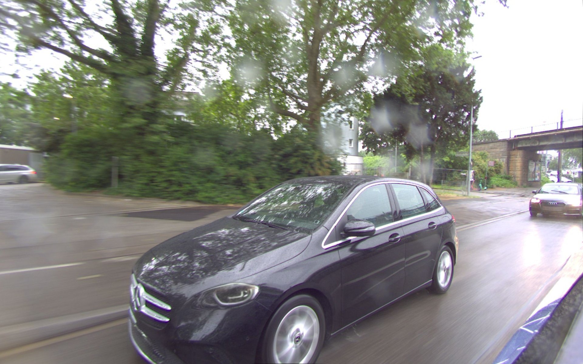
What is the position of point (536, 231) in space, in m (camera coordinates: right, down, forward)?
(7.16, 1.47, 8.68)

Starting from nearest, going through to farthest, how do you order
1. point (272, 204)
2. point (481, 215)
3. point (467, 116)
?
point (272, 204)
point (481, 215)
point (467, 116)

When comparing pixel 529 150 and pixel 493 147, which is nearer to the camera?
pixel 529 150

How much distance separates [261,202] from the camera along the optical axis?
396cm

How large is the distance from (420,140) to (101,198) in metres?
21.1

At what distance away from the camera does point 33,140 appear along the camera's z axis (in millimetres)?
18488

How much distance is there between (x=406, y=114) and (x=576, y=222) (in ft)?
41.6

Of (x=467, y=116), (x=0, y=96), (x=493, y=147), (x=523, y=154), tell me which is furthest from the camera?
(x=493, y=147)

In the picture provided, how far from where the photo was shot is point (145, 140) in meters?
13.8

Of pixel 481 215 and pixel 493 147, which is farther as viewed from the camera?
pixel 493 147

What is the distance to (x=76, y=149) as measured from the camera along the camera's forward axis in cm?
1683

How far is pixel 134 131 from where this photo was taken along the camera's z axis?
1345cm

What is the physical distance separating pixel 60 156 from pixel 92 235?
1402 centimetres

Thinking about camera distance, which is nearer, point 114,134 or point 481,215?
point 481,215

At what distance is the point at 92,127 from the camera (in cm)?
1736

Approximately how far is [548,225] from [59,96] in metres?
25.5

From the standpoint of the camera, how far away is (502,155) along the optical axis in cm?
4107

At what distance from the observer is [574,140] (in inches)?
1428

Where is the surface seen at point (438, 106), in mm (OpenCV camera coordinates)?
(10724, -4928, 21344)

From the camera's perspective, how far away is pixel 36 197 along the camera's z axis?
1325 cm

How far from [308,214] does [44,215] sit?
9240 mm

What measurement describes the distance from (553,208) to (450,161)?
902 inches

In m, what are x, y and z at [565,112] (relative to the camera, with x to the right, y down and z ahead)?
(42.98, -9.83, 46.67)
